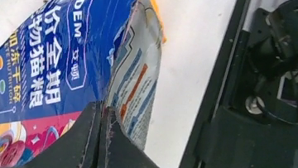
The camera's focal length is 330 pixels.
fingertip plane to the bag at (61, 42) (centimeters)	5
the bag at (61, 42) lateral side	left
